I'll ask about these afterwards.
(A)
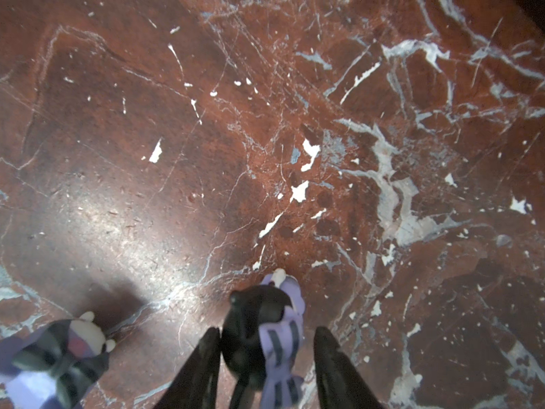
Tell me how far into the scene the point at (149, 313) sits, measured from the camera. 12.8 cm.
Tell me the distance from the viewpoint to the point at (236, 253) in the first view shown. 13.3 cm.
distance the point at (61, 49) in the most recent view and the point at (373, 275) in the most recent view 21.2 cm.
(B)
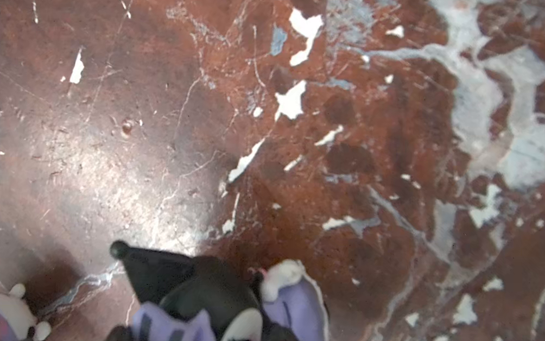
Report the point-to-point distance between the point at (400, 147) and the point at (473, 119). 2.2 cm.
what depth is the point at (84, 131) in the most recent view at 13.4 cm.
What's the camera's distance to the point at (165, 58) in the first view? 12.5 cm.
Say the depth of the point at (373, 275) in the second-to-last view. 14.3 cm.
